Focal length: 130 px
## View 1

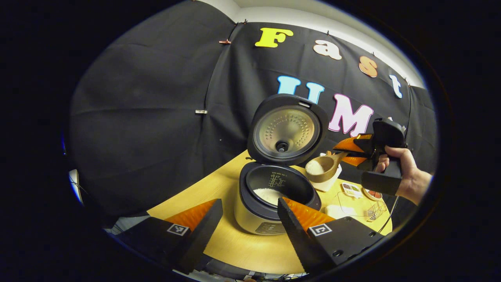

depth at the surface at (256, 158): 41.4cm
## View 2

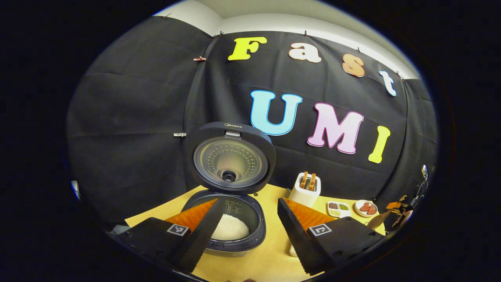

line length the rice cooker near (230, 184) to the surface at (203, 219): 28.5cm
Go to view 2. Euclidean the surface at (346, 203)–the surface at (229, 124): 80.9cm
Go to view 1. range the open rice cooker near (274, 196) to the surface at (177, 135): 72.5cm
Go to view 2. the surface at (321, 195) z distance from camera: 68.9cm
